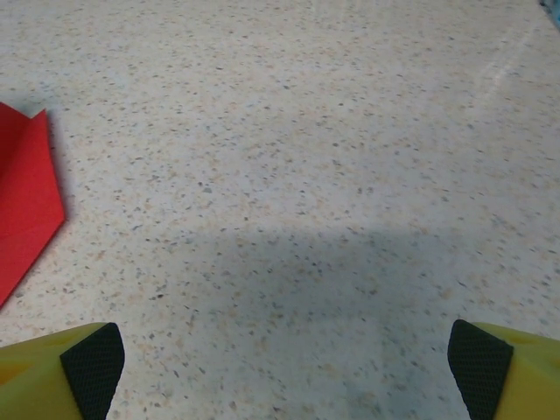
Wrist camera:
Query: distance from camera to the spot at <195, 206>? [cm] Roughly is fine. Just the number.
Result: 21
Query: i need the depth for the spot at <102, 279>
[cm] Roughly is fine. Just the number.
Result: 18
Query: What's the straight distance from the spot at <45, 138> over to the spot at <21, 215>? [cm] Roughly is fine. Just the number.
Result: 6
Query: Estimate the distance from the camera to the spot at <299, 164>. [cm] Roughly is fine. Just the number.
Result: 22
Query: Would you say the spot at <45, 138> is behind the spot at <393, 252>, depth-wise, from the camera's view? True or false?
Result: True.
